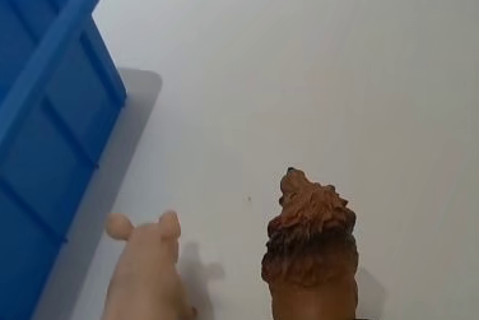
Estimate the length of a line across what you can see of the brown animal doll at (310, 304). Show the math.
Actual size ~ 2.7 cm
Endpoints: (271, 304), (356, 304)
Apparent size = 356 - 271 = 85 px
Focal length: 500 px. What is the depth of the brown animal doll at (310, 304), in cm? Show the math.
Depth = focal length * actual size / apparent size = 500 * 2.7 / 85 = 15.9 cm
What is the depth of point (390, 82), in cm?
29.4
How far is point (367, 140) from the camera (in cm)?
27.2
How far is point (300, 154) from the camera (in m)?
0.270
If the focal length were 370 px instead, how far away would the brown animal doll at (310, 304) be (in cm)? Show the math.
Depth = focal length * actual size / apparent size = 370 * 2.7 / 85 = 11.8 cm
